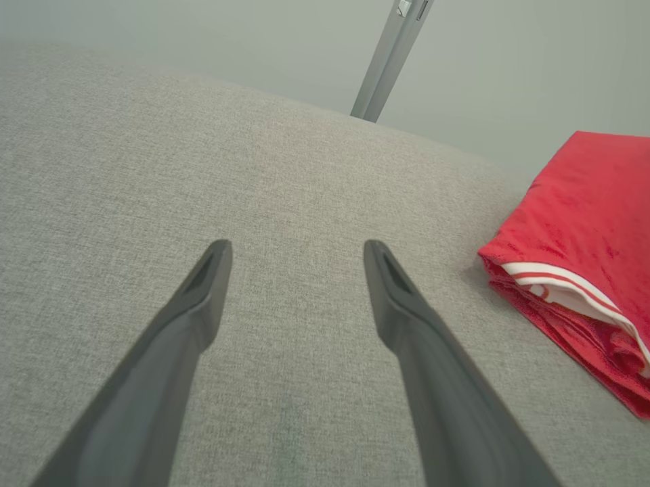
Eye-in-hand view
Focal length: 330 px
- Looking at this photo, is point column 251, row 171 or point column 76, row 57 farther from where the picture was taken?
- Point column 76, row 57, it's more distant.
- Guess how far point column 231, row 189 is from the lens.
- Depth: 9.2 inches.
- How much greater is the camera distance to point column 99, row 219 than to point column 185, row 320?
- by 4.0 inches
